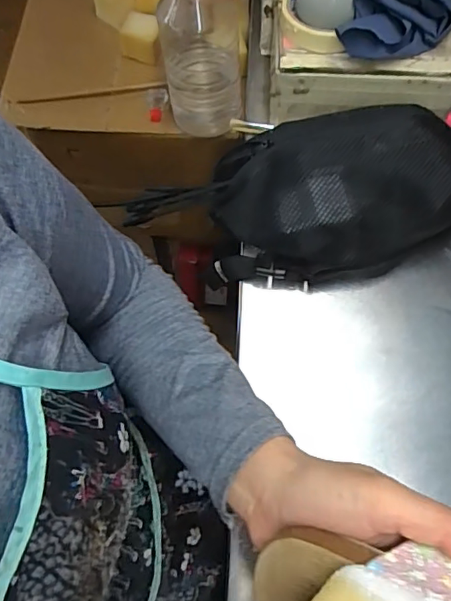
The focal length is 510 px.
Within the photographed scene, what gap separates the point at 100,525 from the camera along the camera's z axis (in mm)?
237

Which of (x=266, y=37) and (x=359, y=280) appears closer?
(x=359, y=280)

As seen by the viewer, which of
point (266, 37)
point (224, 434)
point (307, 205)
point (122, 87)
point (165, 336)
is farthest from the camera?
point (122, 87)

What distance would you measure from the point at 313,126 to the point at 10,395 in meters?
0.354

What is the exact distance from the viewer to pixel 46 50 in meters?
0.718

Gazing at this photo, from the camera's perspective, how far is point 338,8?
0.466m

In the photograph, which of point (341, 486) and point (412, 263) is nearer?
point (341, 486)

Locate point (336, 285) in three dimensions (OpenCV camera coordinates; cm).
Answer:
(10.6, -1.6, 48.1)

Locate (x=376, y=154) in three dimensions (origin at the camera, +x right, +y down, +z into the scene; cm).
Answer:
(13.6, -13.2, 44.4)

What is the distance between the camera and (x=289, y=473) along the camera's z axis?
0.260 m

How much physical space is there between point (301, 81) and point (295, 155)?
0.317 feet

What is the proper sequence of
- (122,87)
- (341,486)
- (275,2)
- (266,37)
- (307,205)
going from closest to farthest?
(341,486) < (307,205) < (275,2) < (266,37) < (122,87)

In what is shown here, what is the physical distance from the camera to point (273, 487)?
26.2 centimetres

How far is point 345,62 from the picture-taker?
486mm

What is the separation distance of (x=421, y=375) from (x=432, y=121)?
0.765ft

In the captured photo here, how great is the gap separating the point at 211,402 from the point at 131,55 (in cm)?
59.5

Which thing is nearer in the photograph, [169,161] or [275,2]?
[275,2]

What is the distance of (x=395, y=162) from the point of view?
43.6 cm

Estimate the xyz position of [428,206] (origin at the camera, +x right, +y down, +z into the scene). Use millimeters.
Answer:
(176, -83, 432)

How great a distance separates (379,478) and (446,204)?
0.285 meters

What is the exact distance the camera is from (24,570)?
0.214 meters

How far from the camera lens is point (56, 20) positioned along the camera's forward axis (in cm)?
72.3

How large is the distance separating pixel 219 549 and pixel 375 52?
0.468m
